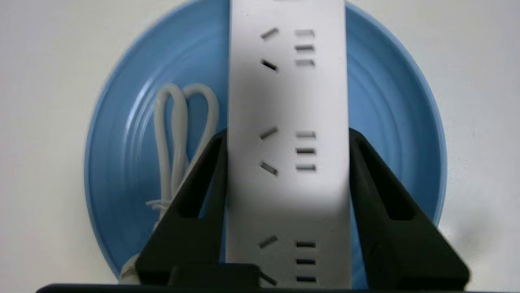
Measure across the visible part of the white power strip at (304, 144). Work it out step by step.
Physical span: about 4.9 cm
Opposite edges: (228, 144), (348, 144)
Span in the image = 348 - 228 = 120 px
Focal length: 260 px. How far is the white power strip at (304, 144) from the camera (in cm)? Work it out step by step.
Distance = focal length * physical span / span in the image = 260 * 4.9 / 120 = 10.6 cm
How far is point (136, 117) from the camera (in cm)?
17.6
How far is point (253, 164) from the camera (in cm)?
10.9
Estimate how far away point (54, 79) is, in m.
0.21
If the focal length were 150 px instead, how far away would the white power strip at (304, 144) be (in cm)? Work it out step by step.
Distance = focal length * physical span / span in the image = 150 * 4.9 / 120 = 6.1 cm
